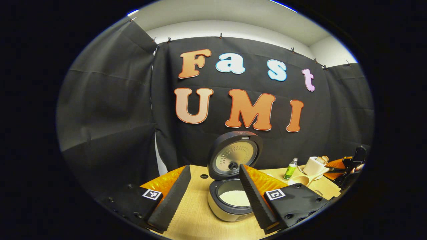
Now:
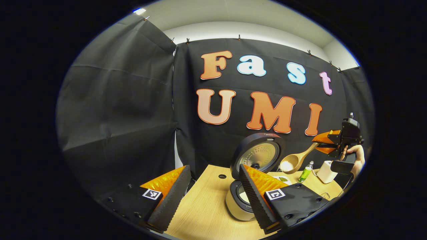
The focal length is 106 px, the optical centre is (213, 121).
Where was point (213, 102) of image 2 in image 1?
[191, 101]
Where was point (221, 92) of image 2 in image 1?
[198, 91]
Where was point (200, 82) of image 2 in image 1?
[178, 81]
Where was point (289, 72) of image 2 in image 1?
[269, 69]
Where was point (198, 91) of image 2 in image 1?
[176, 90]
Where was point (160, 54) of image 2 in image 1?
[140, 54]
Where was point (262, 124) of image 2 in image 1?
[241, 122]
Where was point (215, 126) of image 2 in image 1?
[194, 125]
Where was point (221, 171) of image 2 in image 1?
[203, 171]
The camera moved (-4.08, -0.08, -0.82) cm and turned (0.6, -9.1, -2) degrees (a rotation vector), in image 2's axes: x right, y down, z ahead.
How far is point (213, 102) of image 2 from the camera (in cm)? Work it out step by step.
Match in image 1: (191, 101)
Lens distortion: small
With the camera's turn undone = (191, 101) rotated by (-0.6, 9.1, 2) degrees = (209, 102)
Parallax in x = 209 − 213 = -4 px, too small to triangulate
Depth ≈ 85.6 cm
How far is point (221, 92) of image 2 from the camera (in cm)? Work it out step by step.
Match in image 1: (198, 91)
Lens distortion: too large to triangulate
Depth ≈ 81.7 cm
